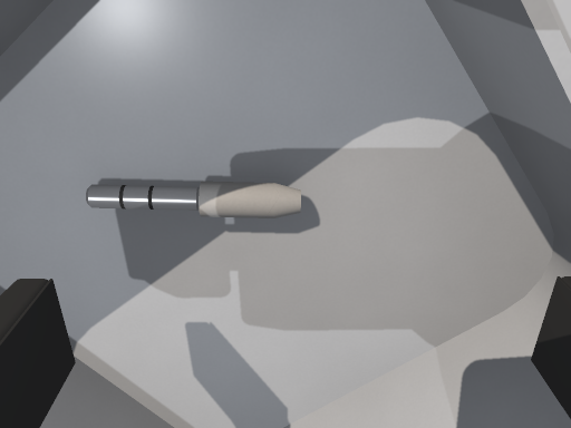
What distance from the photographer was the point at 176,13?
10.5cm

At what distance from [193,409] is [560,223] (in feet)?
0.453

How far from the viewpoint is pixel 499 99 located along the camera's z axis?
3.98 inches

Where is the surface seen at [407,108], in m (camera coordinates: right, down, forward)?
(0.031, -0.027, 0.117)

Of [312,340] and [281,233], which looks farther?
[312,340]

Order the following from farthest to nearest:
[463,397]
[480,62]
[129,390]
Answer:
[129,390] → [463,397] → [480,62]

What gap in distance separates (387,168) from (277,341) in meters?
0.070

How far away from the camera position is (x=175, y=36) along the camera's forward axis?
0.108 meters

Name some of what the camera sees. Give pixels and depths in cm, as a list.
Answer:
- bin (331, 287): 14.4 cm

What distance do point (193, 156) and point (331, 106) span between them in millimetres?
39

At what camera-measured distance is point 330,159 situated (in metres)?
0.123

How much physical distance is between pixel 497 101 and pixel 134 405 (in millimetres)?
153

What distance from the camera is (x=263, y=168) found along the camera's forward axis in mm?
124

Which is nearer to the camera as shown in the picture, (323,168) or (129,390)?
(323,168)

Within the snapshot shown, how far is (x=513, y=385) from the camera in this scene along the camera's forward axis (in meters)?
0.130

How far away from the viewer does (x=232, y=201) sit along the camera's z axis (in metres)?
0.118

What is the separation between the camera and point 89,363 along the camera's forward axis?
158mm

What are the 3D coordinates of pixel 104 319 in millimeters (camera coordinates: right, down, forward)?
(-59, 34, 149)
